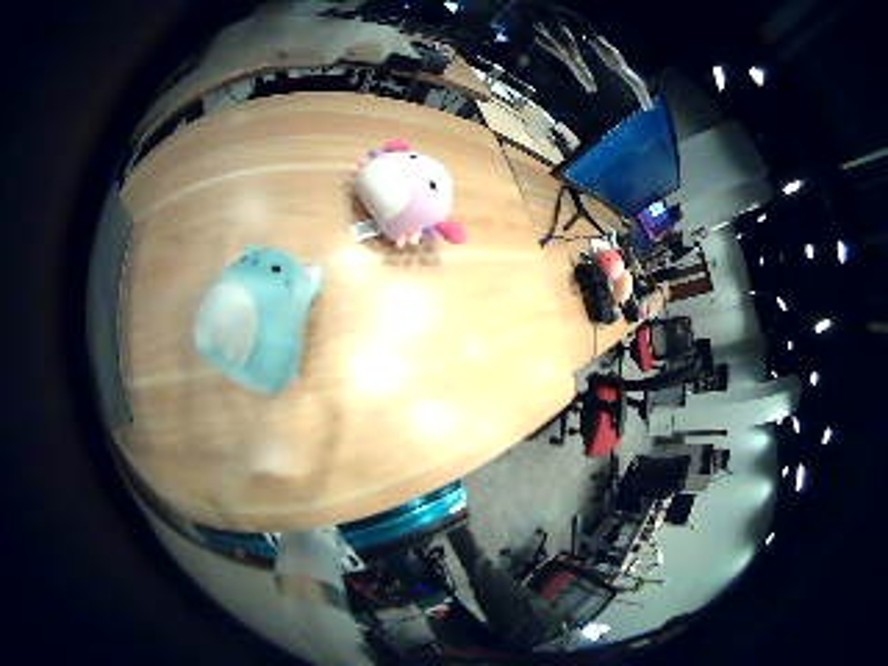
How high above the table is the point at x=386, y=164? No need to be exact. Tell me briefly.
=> Relative to the table, the height of the point at x=386, y=164 is 0.08 m.
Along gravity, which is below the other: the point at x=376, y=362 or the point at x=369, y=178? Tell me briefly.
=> The one that's lower is the point at x=376, y=362.
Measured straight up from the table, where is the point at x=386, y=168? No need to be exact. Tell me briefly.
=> Measured up from the table, the point at x=386, y=168 is at 0.08 m.
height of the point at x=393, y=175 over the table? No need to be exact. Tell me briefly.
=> Relative to the table, the height of the point at x=393, y=175 is 0.08 m.
